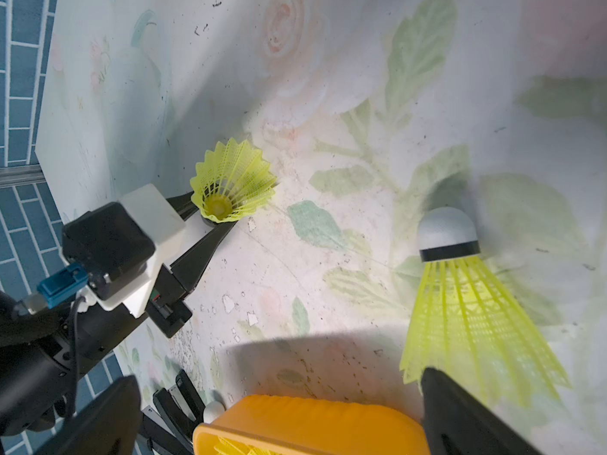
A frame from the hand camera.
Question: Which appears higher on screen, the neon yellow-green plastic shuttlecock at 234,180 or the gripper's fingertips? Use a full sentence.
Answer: The neon yellow-green plastic shuttlecock at 234,180 is higher in the picture.

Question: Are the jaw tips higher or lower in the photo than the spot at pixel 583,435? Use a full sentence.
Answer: In the photo, the jaw tips appear higher than the spot at pixel 583,435.

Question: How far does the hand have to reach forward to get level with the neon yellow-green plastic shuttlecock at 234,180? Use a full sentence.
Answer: In the gripper's forward direction, the gap from the tips to the neon yellow-green plastic shuttlecock at 234,180 measures 144 mm.

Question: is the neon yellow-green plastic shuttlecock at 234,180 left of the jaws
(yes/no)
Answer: Yes.

